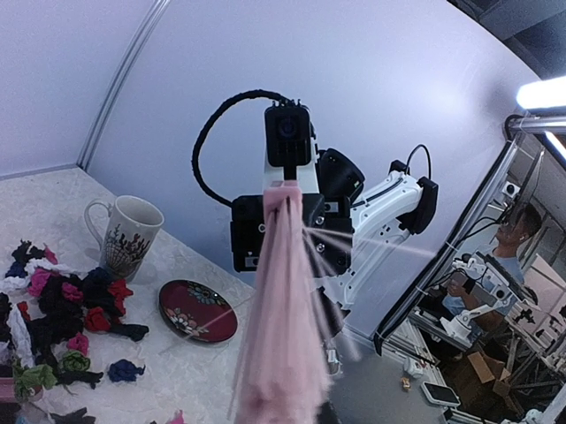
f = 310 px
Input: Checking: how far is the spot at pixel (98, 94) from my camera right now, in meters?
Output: roughly 0.723 meters
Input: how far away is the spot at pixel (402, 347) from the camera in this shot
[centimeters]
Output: roughly 90.5 centimeters
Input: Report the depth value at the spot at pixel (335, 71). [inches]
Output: roughly 27.8 inches
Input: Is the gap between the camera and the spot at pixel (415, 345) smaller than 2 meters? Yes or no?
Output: yes
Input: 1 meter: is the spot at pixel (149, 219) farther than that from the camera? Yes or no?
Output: no
